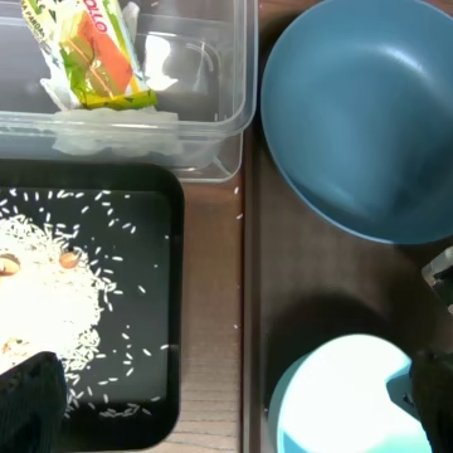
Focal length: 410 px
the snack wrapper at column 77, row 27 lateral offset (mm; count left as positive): 98
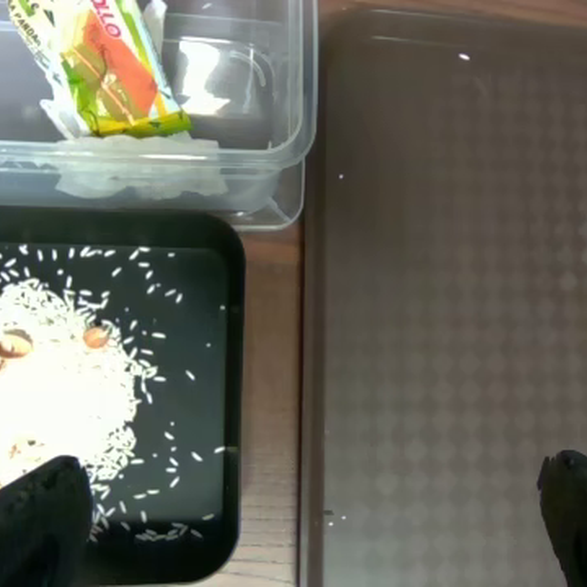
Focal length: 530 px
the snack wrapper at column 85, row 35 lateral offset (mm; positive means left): 108
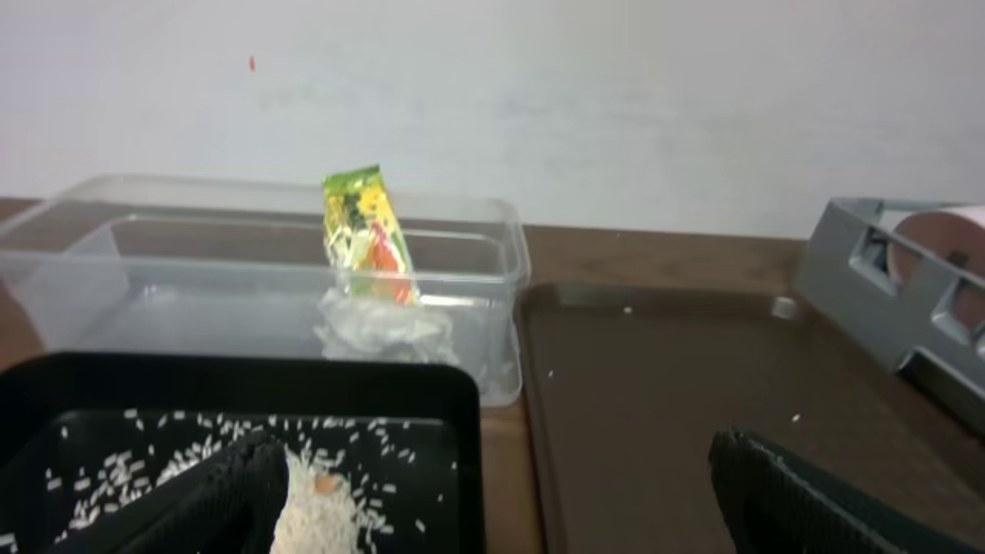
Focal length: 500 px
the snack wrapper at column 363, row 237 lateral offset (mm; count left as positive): 96
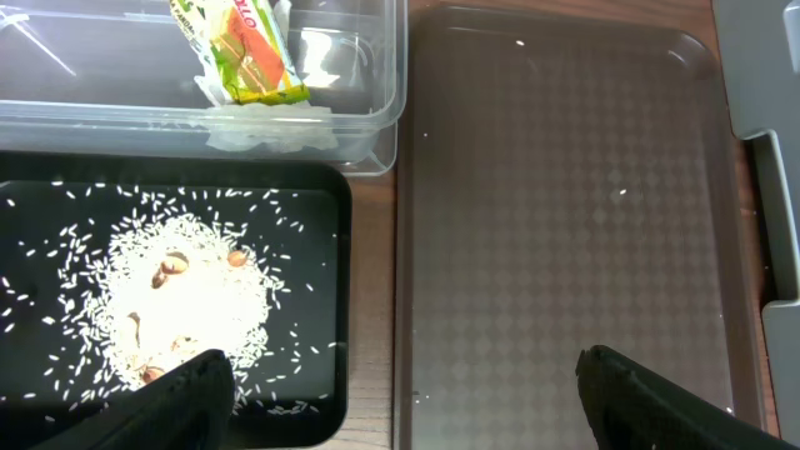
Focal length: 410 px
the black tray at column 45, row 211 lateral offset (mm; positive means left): 260
